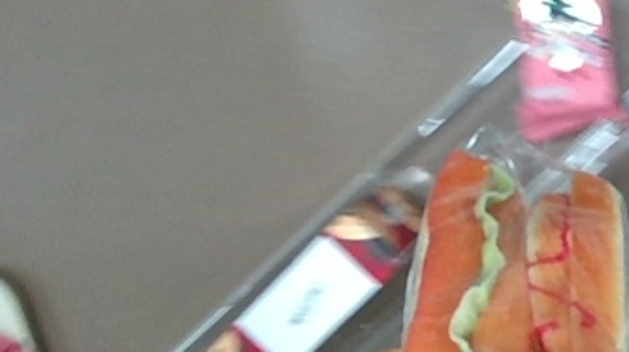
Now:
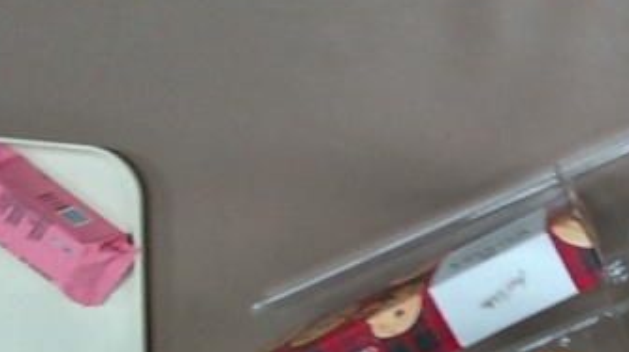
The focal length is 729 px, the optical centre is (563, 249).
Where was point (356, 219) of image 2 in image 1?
[215, 269]
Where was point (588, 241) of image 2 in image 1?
[370, 232]
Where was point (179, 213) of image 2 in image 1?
[61, 309]
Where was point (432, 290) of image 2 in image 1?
[241, 322]
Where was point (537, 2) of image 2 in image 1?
[308, 9]
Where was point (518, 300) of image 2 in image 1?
[322, 309]
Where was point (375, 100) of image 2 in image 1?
[193, 151]
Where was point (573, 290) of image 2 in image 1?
[373, 285]
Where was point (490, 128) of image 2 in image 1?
[306, 146]
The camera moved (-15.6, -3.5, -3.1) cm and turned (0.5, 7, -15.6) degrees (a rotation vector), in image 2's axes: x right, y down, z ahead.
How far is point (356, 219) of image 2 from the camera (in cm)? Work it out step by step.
Match in image 1: (215, 269)
Lens distortion: small
Without the rotation = (215, 269) rotated by (-0.5, -7, 15.6) degrees = (107, 163)
Parallax in x = 107 - 356 = -249 px
Pixels from centre = 107 - 563 = -456 px
Depth = (focal length * move right - pixels from centre * move ahead) / parallax = (729 * (-15.6) - (-456) * (-3.1)) / (-249) = (-11372.4 - 1413.6) / (-249) = -12786 / (-249) = 51.3 cm
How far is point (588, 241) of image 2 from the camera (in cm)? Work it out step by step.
Match in image 1: (370, 232)
Lens distortion: small
Without the rotation = (370, 232) rotated by (-0.5, -7, 15.6) degrees = (284, 172)
Parallax in x = 284 - 588 = -304 px
Pixels from centre = 284 - 563 = -279 px
Depth = (focal length * move right - pixels from centre * move ahead) / parallax = (729 * (-15.6) - (-279) * (-3.1)) / (-304) = (-11372.4 - 864.9) / (-304) = -12237.3 / (-304) = 40.3 cm
